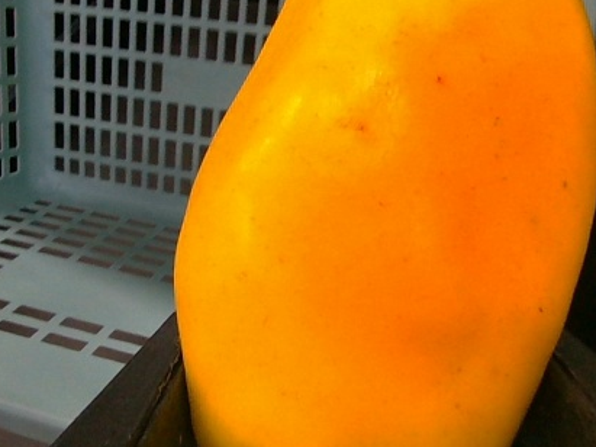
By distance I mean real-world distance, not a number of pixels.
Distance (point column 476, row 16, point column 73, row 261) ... 346 mm
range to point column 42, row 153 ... 441 mm
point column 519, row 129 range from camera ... 69 mm
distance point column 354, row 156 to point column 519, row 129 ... 21 mm
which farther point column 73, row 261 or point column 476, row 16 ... point column 73, row 261
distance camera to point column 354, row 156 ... 66 mm
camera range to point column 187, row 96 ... 408 mm
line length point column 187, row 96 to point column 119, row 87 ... 52 mm
